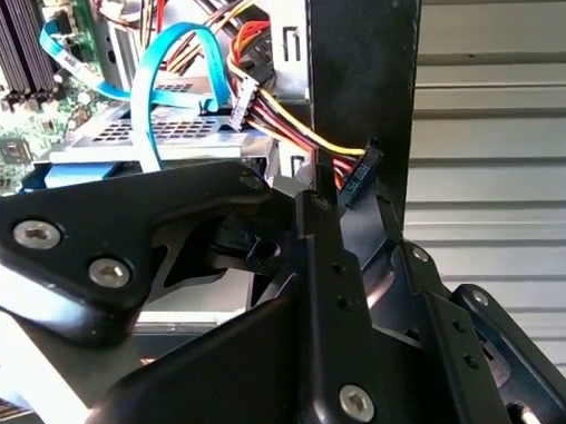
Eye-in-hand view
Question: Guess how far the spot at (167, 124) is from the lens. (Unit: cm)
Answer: 23.4 cm

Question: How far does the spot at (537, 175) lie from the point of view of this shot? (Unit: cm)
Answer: 34.7 cm

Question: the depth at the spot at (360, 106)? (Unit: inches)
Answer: 6.1 in

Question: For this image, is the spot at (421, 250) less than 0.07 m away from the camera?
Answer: no

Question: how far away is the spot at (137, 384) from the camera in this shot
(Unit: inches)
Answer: 2.4 in

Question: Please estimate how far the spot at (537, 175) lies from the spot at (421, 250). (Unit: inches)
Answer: 10.9 in

